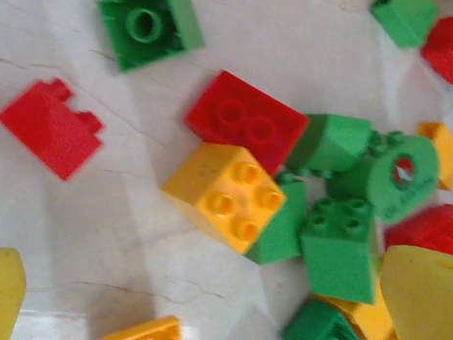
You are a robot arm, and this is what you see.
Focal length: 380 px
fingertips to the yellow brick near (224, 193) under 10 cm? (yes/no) Yes.
